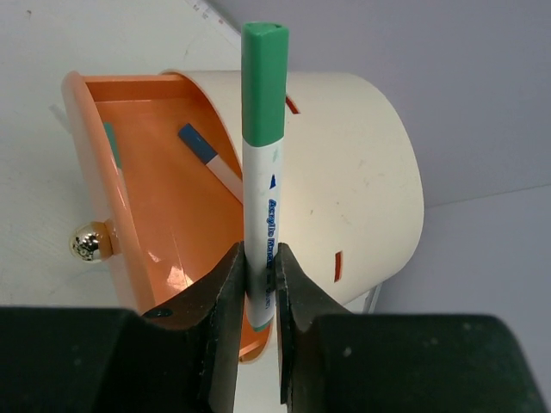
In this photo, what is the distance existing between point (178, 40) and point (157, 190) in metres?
0.317

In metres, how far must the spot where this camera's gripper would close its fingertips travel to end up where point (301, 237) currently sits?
0.057

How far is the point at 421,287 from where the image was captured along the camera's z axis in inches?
22.36

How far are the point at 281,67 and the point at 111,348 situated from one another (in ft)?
0.262

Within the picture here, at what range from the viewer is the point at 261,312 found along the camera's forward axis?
5.63 inches

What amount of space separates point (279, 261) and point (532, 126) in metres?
0.488

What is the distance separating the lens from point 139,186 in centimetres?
22.3

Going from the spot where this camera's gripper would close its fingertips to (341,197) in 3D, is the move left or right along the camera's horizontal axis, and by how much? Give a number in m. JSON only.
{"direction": "right", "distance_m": 0.050}

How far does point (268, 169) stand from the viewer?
0.107m

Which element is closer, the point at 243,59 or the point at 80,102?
the point at 243,59

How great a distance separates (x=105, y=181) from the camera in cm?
15.6

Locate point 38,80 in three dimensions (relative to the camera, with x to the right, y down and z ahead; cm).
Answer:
(-25.5, -14.1, 35.8)

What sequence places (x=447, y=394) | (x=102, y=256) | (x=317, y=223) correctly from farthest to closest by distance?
1. (x=317, y=223)
2. (x=102, y=256)
3. (x=447, y=394)

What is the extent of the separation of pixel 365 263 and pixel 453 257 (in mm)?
383

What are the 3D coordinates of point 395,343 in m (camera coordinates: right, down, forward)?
(0.012, 0.013, 0.032)

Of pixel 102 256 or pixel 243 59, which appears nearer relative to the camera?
pixel 243 59

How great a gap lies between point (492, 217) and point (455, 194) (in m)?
0.080

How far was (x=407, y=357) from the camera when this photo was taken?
0.032 meters

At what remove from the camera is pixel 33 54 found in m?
0.360

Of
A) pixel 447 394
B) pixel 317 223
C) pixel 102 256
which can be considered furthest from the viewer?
pixel 317 223

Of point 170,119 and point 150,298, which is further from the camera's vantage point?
point 170,119

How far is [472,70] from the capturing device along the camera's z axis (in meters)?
0.420

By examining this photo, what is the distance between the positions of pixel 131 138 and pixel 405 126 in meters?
0.442

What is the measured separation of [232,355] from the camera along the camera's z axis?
92 mm

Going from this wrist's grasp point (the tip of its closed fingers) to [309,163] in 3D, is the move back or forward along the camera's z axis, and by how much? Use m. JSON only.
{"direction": "forward", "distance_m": 0.063}

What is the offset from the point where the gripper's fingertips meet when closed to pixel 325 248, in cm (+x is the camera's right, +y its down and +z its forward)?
(3.8, 0.7, 6.7)

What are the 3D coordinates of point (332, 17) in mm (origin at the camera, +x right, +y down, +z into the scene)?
(76, -259, 445)
